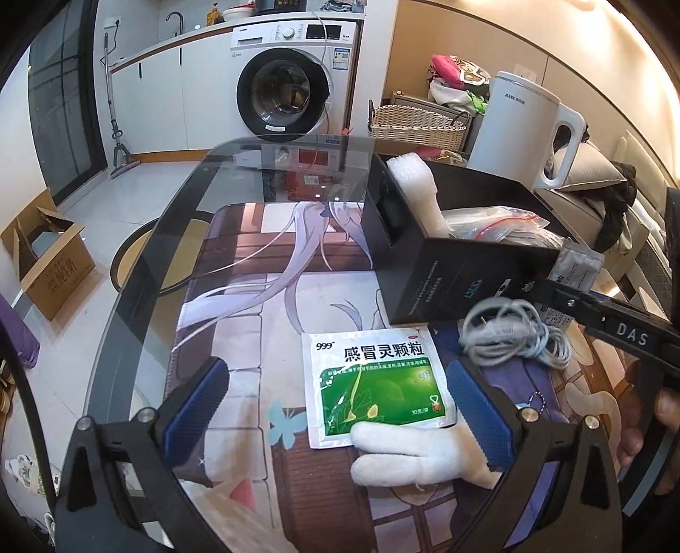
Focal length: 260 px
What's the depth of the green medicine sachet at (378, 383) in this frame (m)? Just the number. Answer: 0.138
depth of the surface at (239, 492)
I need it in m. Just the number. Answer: 0.092
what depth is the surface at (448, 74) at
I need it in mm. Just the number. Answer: 927
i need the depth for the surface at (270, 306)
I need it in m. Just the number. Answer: 0.174
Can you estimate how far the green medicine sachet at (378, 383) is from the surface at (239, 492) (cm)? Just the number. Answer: 9.8
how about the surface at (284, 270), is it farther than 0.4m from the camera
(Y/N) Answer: N
